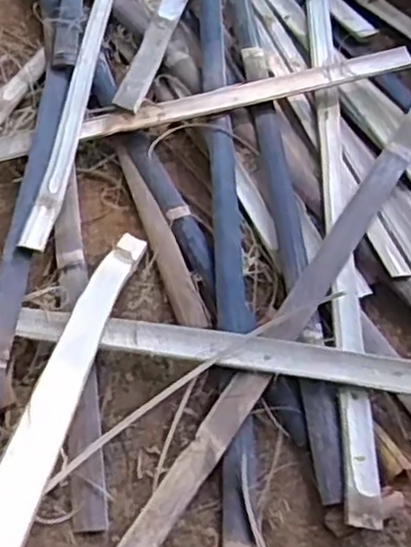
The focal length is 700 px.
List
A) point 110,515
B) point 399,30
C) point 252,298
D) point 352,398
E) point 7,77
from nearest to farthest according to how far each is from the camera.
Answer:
1. point 110,515
2. point 352,398
3. point 252,298
4. point 7,77
5. point 399,30

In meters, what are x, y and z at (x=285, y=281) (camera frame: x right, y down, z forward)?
(0.091, 0.006, 0.832)

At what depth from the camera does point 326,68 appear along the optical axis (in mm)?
935

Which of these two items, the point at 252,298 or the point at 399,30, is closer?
the point at 252,298

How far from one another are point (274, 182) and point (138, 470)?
0.379m

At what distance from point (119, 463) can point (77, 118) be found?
1.366 ft

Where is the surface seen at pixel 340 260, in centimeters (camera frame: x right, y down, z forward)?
(15.5, -1.9, 83.5)

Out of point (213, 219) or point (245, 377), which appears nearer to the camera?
point (245, 377)

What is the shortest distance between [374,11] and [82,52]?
0.477 m

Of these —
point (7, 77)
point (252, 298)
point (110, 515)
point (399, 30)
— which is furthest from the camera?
point (399, 30)

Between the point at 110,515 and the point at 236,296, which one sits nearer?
the point at 110,515

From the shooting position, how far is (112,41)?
3.200ft

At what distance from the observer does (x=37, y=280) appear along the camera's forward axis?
0.789 m

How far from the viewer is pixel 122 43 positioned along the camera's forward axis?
3.191ft

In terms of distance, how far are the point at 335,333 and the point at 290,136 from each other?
28.3cm

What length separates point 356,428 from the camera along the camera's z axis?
2.434 feet

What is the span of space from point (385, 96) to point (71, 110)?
1.486 feet

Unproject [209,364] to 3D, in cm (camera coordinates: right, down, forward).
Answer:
(0.2, 8.8, 73.5)

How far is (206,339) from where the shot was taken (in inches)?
29.05

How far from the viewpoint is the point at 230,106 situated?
900mm

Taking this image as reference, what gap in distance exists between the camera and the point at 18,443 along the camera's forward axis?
1.523 ft

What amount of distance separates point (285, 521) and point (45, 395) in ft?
1.009

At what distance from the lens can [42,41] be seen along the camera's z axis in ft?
3.233
